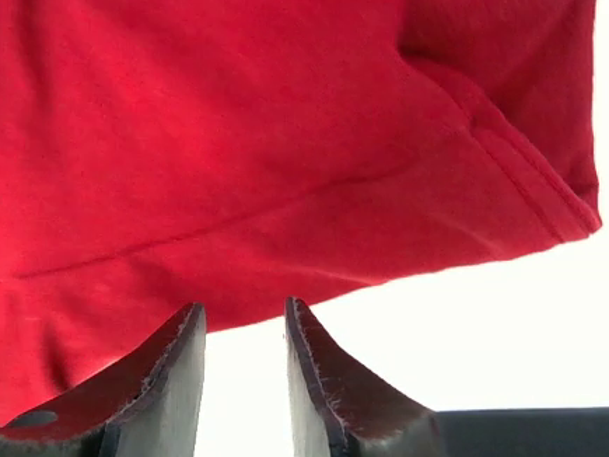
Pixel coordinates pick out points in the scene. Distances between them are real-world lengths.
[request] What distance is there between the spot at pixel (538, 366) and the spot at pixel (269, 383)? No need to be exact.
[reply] Looks like 10 cm.
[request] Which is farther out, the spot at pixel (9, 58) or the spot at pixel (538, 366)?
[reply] My answer is the spot at pixel (538, 366).
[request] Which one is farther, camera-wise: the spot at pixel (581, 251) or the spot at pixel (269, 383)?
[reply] The spot at pixel (269, 383) is the farther one.
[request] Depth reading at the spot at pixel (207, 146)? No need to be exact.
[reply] Maybe 18 cm.
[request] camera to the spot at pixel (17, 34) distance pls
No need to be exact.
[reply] 18 cm from the camera.
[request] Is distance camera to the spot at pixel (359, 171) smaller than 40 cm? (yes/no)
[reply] Yes
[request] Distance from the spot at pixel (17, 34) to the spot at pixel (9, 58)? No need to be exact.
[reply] approx 1 cm
